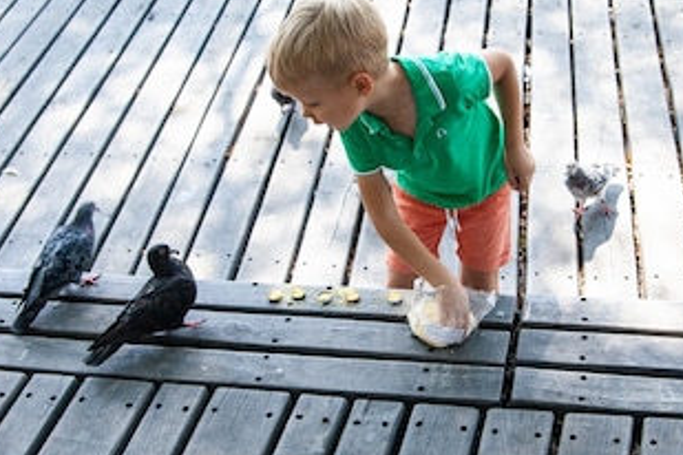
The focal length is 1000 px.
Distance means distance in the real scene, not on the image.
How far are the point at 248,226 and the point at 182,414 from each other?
42.4 inches

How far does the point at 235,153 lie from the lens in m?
4.72

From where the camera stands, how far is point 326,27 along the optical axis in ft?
8.44

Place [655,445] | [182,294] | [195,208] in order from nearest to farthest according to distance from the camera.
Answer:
1. [655,445]
2. [182,294]
3. [195,208]

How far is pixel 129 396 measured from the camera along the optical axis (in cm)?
349

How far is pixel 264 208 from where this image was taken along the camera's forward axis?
14.3 feet

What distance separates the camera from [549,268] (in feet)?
12.7

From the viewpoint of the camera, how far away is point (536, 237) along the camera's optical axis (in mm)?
4024

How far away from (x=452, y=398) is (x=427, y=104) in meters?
1.01

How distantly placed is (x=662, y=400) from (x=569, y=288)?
0.71 meters

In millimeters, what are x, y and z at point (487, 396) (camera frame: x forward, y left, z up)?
(3249, -480, -558)

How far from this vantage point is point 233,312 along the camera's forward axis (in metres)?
3.73

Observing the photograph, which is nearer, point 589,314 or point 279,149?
point 589,314

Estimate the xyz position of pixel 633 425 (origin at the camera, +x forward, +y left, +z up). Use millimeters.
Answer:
(3110, -933, -635)

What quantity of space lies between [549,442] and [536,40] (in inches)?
109

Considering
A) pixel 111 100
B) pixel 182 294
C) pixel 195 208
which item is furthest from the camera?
pixel 111 100

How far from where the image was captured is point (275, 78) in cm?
268

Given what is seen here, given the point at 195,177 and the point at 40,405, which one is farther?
the point at 195,177

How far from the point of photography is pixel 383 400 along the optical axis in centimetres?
332

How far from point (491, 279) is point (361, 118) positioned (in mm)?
950

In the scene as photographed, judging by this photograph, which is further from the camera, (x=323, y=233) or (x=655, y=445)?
(x=323, y=233)

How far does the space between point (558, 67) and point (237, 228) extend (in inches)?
75.5

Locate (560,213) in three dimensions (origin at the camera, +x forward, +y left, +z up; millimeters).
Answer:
(4119, -917, 61)
